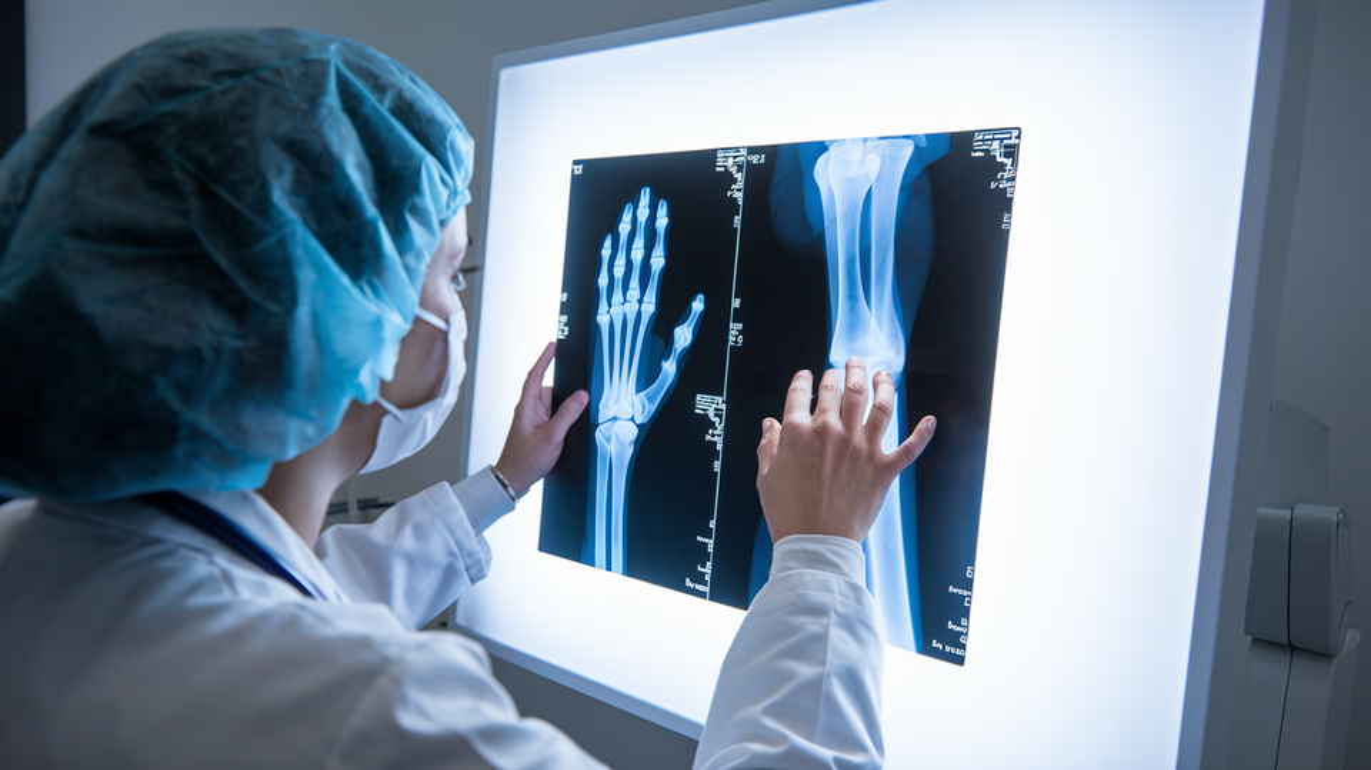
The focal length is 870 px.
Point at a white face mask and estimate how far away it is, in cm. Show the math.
Position in the image: (427, 413)
Edge pixels: (380, 469), (466, 316)
Size in pixels = √((466 - 380)² + (469 - 316)²) = 176 px
Actual size ≈ 11.2 cm
Depth = focal length × actual size / size in pixels = 870 × 11.2 / 176 = 55.4 cm
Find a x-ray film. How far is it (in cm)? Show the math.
Position in the image: (763, 317)
Edge pixels: (596, 566), (998, 129)
Size in pixels = √((998 - 596)² + (566 - 129)²) = 594 px
Actual size ≈ 44.2 cm
Depth = focal length × actual size / size in pixels = 870 × 44.2 / 594 = 64.7 cm
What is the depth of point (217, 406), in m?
0.40
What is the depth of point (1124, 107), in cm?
50.3
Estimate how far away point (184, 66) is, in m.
0.40
